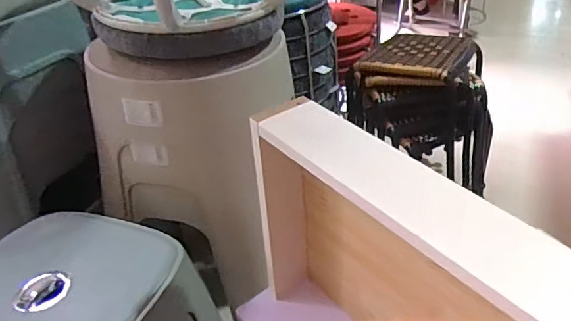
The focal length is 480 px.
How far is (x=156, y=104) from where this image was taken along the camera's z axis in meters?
0.72

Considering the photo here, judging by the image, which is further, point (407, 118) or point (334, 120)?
point (407, 118)

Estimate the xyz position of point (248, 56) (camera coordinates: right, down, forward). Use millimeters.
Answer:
(-54, -160, 737)

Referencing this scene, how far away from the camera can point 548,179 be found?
1439 mm

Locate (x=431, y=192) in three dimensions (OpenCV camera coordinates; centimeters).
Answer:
(13.5, 2.9, 43.5)

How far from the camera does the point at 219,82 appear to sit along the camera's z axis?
0.73 meters

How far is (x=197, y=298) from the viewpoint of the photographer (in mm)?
813

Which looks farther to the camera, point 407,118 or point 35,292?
point 407,118

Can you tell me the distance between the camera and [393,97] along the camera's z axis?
1.09 m

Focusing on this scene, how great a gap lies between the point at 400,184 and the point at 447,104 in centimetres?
69.2

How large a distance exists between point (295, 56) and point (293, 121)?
1.627 feet

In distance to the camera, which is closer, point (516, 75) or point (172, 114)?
point (172, 114)

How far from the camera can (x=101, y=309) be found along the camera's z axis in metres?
0.89

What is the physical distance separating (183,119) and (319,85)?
0.44 meters

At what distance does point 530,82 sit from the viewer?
2.12 m

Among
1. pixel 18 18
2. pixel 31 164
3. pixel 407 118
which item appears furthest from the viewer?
pixel 407 118

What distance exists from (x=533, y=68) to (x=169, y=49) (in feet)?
7.21

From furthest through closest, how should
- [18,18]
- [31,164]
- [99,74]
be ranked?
1. [31,164]
2. [18,18]
3. [99,74]

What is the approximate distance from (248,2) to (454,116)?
57.6cm

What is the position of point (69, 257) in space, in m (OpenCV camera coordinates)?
(-0.329, 0.146, 0.835)

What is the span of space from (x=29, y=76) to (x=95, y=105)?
0.383ft

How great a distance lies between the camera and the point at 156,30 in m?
0.66

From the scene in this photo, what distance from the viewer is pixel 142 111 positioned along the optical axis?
72.5 cm
